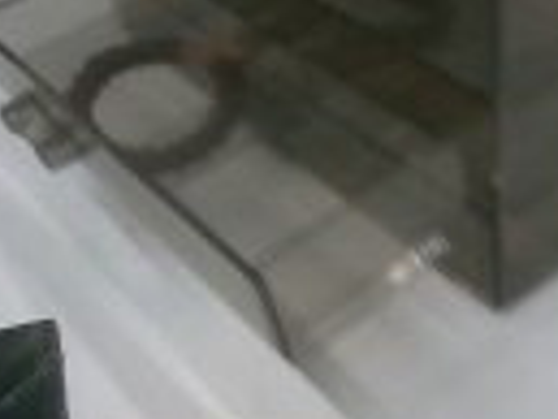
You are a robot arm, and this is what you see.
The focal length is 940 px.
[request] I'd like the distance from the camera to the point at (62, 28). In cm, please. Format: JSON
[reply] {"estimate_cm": 40.6}
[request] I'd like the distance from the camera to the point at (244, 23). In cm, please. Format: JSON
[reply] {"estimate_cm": 31.0}
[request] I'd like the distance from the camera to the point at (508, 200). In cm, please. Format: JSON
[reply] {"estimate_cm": 23.9}
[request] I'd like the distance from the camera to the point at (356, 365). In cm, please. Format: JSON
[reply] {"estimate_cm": 26.1}
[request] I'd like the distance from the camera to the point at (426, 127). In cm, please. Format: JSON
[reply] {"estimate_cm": 24.8}
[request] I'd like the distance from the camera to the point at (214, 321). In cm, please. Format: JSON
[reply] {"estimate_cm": 28.5}
